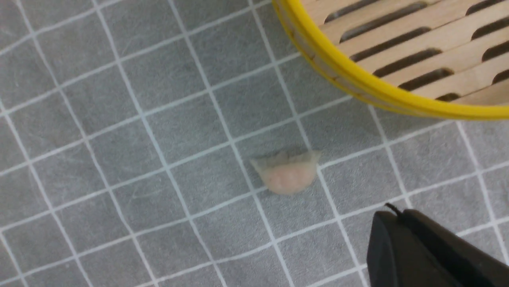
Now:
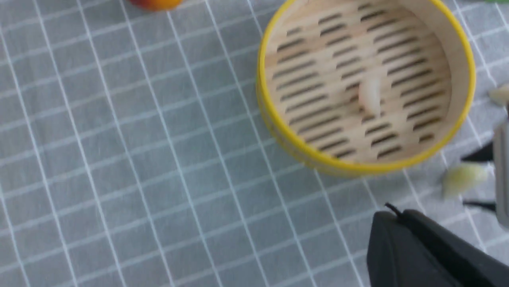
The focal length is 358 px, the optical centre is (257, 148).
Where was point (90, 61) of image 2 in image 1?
out of view
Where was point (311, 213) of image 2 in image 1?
[362, 176]
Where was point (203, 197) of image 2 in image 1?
[185, 155]
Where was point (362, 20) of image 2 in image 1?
out of view
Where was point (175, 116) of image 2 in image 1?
[126, 19]
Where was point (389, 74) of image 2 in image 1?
out of view
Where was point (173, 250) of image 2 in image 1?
[148, 234]
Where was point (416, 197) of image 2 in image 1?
out of view
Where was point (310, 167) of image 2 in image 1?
[362, 102]
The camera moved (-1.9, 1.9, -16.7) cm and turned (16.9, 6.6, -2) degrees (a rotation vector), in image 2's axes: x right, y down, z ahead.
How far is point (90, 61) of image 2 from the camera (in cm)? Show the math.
In image 1: out of view, so can't triangulate
Depth by eye ≈ 41.0 cm
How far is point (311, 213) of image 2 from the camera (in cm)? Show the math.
In image 1: (362, 176)
Lens distortion: small
With the camera's turn undone = (362, 176) rotated by (-16.9, -6.6, 2) degrees = (321, 289)
Shift in y = 289 - 213 = 76 px
Pixels from centre = 289 - 148 = 141 px
Depth = (focal length × move down - pixels from centre × move ahead) / shift = (358 × 1.9 - 141 × (-16.7)) / 76 = (680.2 - (-2354.7)) / 76 = 3034.9 / 76 = 39.9 cm
